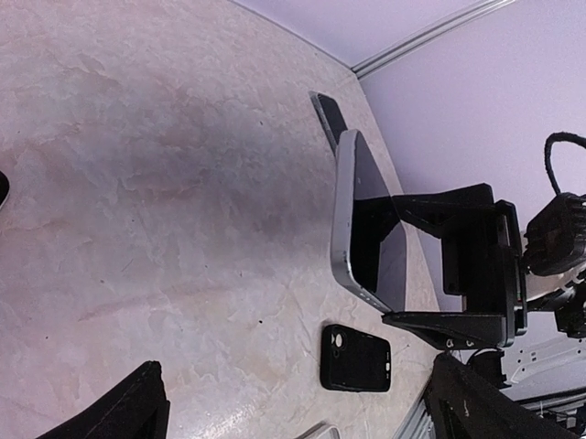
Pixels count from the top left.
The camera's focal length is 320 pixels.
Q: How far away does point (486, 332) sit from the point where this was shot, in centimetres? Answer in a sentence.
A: Its depth is about 16.9 cm.
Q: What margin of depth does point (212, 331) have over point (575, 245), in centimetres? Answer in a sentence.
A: My estimate is 12.2 cm.
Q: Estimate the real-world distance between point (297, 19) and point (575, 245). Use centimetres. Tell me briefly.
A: Best guess: 63.6 cm.
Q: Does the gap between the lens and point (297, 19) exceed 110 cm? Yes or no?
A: no
